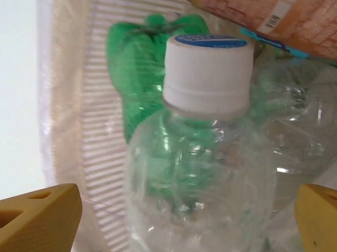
Q1. Horizontally speaking, is the green bottle at x=136, y=60 right of the tool tip?
A1. nope

Q2. How far must the end effector move forward until its tips are level with the green bottle at x=136, y=60? A rough figure will do.
A2. ~58 millimeters

